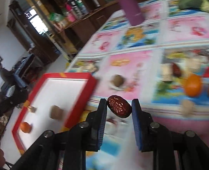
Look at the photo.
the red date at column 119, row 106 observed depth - 12 centimetres
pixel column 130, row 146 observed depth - 15 centimetres
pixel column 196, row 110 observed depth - 12 centimetres
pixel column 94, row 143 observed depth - 7 centimetres
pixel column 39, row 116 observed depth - 31 centimetres
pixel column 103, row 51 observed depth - 36 centimetres
